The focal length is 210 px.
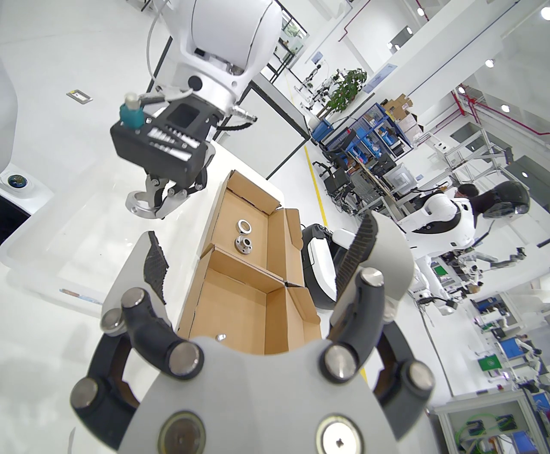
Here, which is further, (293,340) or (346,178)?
(346,178)

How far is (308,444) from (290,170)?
359.8cm

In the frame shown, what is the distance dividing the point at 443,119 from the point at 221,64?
839.8 cm

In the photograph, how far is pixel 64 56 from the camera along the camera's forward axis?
1.586 meters

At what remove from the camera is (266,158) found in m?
1.152

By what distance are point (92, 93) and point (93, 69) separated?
402 millimetres

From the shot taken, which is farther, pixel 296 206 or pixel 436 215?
pixel 296 206

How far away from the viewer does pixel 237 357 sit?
60mm

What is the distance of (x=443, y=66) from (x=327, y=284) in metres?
5.341

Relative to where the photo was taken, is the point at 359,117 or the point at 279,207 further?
the point at 359,117

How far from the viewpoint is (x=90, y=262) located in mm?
332

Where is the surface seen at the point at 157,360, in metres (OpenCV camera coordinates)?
(-0.032, 0.043, 0.061)

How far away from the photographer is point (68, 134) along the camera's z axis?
1.215 m

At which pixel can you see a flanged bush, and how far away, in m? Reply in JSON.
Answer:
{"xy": [242, 243], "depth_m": 0.585}

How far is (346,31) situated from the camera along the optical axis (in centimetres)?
547.6

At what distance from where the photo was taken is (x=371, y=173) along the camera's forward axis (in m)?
4.169

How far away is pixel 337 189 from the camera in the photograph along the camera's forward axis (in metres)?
3.988

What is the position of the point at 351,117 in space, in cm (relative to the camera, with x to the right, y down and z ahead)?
(193.3, -226.0, 458.6)
